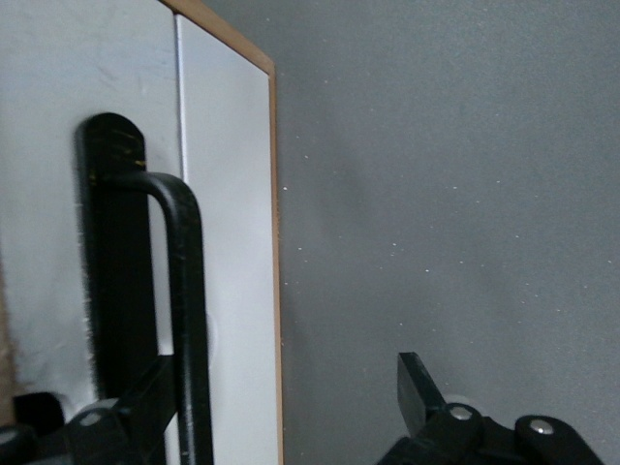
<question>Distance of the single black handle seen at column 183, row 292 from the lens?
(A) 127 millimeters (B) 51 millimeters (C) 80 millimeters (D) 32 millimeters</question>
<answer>(A)</answer>
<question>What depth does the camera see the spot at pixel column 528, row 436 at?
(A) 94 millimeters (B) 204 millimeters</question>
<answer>(A)</answer>
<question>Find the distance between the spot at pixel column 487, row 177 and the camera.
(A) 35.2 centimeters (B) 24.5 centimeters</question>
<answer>(B)</answer>
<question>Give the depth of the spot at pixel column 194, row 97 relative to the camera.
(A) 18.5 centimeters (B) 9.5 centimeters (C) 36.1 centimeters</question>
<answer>(A)</answer>
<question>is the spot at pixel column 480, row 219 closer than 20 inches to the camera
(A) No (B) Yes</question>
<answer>(B)</answer>
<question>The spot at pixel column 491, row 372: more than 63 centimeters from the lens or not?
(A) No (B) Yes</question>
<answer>(A)</answer>
